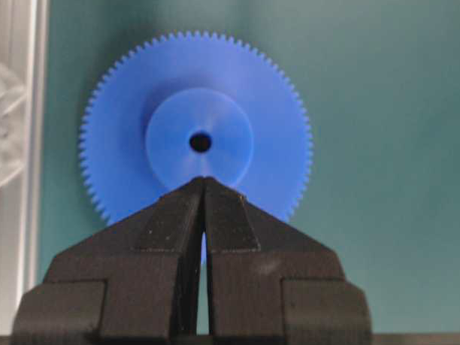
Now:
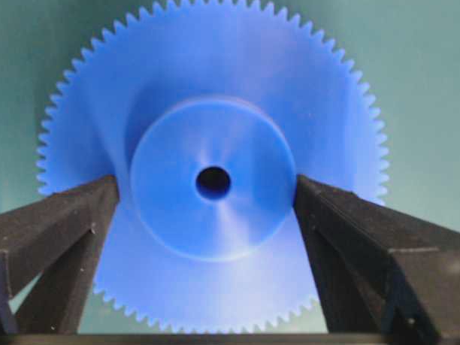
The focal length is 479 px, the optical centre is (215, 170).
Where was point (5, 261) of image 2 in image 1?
on the gripper
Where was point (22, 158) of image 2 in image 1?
[64, 141]
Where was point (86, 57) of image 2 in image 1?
[118, 67]
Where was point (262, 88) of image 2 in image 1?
[233, 89]
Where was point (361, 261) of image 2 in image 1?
on the gripper
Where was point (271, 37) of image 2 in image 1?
[239, 59]
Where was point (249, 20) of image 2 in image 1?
[225, 49]
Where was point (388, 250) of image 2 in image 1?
on the gripper
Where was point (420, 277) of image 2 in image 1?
on the gripper
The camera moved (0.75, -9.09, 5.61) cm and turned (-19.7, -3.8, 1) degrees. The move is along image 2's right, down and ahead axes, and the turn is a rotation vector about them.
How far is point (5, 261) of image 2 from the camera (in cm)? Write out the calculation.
Same point in image 1: it moves with the camera, so can't triangulate
Estimated depth ≈ 9.3 cm
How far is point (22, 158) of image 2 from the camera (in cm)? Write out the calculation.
Same point in image 1: (64, 141)
Lens distortion: small
Without the rotation = (64, 141) rotated by (19.7, 3.8, -1) degrees = (86, -30)
Shift in y = -30 - 158 = -188 px
Pixels from centre = -30 - 170 = -200 px
Depth = (focal length * move down - pixels from centre * move ahead) / shift = (479 * (-9.09) - (-200) * 5.61) / (-188) = (-4354.11 - (-1122)) / (-188) = -3232.11 / (-188) = 17.2 cm
